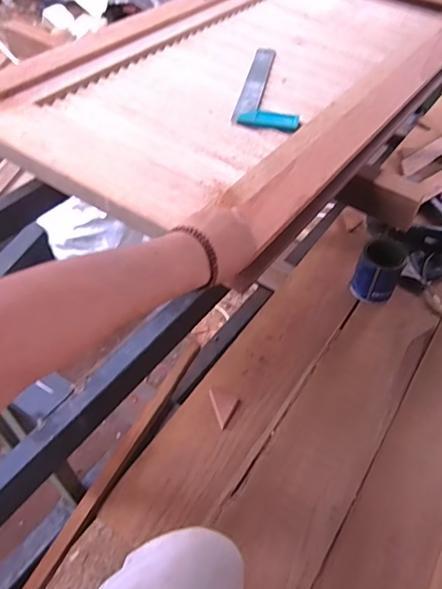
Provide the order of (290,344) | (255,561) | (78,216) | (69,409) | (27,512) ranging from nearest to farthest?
(69,409) → (255,561) → (290,344) → (27,512) → (78,216)

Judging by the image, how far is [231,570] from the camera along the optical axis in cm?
56.9

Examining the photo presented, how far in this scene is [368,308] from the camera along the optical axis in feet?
3.74

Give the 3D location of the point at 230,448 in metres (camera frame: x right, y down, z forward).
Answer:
(0.020, 0.301, 0.918)

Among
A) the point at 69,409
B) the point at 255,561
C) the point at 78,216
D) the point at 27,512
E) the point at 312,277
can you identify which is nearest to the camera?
the point at 69,409

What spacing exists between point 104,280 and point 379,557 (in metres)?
0.72

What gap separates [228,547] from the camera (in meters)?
0.58

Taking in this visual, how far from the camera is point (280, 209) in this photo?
0.61m

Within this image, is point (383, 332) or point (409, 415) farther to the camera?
point (383, 332)

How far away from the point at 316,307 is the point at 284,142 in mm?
509

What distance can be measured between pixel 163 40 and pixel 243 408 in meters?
0.76

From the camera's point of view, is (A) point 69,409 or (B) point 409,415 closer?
(A) point 69,409

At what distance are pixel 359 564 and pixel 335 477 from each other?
0.15 meters

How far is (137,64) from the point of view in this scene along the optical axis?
0.91 m

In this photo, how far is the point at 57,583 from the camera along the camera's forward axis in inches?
54.84

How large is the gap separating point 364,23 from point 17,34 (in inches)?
30.59

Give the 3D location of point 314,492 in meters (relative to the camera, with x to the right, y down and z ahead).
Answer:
(0.174, 0.368, 0.859)

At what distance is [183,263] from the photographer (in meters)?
0.44

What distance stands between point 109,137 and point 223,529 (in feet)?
2.23

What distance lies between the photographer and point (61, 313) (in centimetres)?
33.9

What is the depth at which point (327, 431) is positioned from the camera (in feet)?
3.08

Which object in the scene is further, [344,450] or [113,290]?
[344,450]

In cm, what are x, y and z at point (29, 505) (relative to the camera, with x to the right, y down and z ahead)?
(-58.7, 65.2, 148.7)
